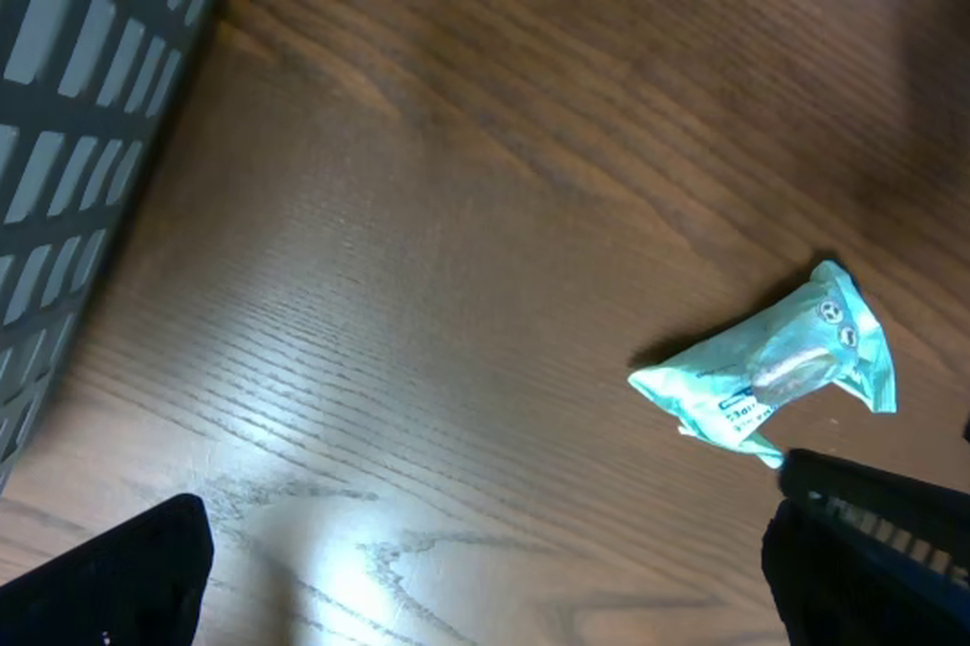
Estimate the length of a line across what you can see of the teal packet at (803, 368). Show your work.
Physical size ~ 11.0 cm
Endpoints: (690, 435), (879, 324)
Apparent size = sqrt((879 - 690)**2 + (435 - 324)**2) = 219 px
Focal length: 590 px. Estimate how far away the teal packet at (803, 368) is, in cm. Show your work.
Distance from the camera = focal length * physical size / apparent size = 590 * 11.0 / 219 = 29.6 cm
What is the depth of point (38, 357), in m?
0.24
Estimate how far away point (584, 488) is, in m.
0.33
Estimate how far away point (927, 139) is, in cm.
31.0
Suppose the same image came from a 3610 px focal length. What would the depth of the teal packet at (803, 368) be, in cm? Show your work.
Distance from the camera = focal length * physical size / apparent size = 3610 * 11.0 / 219 = 181.3 cm
